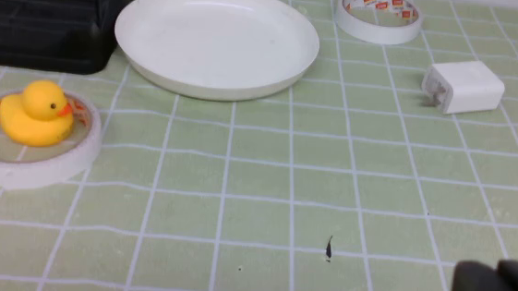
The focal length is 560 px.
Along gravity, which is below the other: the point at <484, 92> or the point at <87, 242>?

the point at <87, 242>

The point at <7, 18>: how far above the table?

3.4 centimeters

